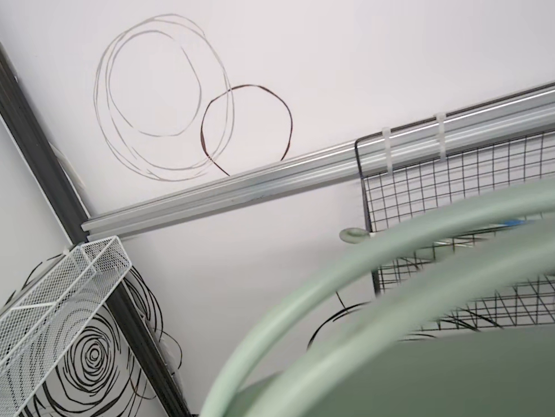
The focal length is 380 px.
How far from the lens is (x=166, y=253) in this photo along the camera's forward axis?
0.609 metres

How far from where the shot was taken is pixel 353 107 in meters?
0.471

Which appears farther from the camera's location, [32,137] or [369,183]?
[32,137]

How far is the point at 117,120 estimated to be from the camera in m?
0.515

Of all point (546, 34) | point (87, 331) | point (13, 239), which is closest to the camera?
point (546, 34)

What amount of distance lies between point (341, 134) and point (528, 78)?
17.6cm

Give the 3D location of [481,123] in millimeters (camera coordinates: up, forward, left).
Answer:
(74, 426, -193)

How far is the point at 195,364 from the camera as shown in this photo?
0.703 metres

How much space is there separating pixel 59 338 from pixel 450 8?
20.62 inches

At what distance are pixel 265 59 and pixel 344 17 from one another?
0.090m

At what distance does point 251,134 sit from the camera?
1.642ft

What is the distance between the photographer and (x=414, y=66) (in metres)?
0.446

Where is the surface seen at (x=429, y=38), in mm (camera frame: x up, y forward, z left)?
(155, 435, -145)

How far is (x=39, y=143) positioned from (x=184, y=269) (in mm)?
289

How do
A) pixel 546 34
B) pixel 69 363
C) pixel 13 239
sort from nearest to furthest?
pixel 546 34 → pixel 13 239 → pixel 69 363

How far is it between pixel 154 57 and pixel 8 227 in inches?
11.38

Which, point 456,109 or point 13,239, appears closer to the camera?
point 456,109

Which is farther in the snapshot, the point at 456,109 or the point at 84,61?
the point at 84,61

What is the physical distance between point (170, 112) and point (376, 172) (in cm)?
26.7

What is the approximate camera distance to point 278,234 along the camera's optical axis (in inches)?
22.03

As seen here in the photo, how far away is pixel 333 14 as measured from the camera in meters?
0.435

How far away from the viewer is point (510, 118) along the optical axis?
42.2cm

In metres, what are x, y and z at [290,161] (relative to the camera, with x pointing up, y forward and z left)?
(0.051, 0.478, -0.011)
